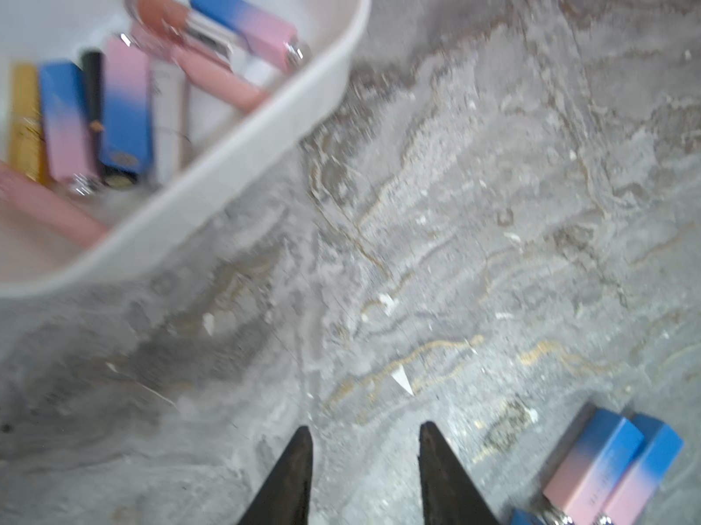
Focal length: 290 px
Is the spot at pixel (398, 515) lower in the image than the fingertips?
Yes.
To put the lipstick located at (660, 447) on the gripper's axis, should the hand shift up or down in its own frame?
In the end effector's frame, the vertical direction toward the lipstick located at (660, 447) is down.
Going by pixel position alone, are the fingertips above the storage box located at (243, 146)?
No.
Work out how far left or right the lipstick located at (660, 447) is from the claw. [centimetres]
Approximately 19 centimetres right.
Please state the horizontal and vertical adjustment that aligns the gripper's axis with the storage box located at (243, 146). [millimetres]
Move the gripper 56 millimetres left and 74 millimetres up.
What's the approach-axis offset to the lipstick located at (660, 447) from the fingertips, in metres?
0.06 metres.
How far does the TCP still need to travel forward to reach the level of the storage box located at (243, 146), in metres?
Estimated 0.08 metres.
